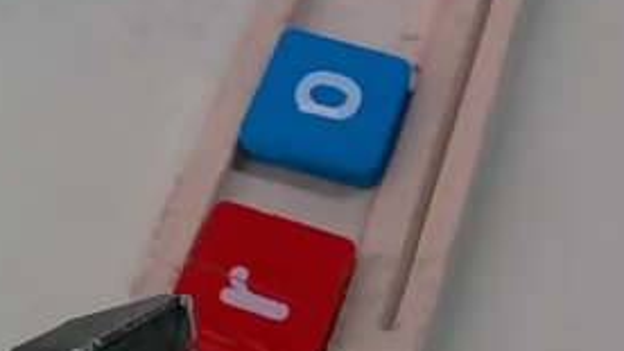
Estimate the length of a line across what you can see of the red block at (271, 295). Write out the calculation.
True size ~ 3.2 cm
Edges: (185, 265), (334, 317)
Size in pixels = sqrt((334 - 185)**2 + (317 - 265)**2) = 158 px
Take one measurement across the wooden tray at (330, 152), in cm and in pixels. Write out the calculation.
True size ~ 6.0 cm
Edges: (208, 116), (466, 192)
Size in pixels = sqrt((466 - 208)**2 + (192 - 116)**2) = 269 px
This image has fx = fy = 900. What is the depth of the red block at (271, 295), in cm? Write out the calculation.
Distance = focal length * true size / size in pixels = 900 * 3.2 / 158 = 18.2 cm
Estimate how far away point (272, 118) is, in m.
0.196
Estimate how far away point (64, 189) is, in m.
0.195
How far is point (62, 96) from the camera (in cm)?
20.5
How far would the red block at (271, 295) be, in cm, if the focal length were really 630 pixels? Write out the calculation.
Distance = focal length * true size / size in pixels = 630 * 3.2 / 158 = 12.8 cm
